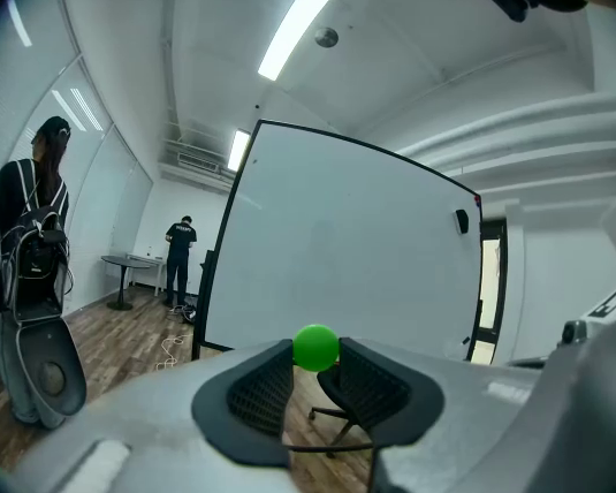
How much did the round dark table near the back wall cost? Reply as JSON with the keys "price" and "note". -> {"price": null, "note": "The photo doesn't show what the table cost."}
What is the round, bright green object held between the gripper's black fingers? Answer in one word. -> Ball
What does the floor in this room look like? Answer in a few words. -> Brown wood-look planks
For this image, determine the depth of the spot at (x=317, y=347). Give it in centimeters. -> The depth is 10.3 cm.
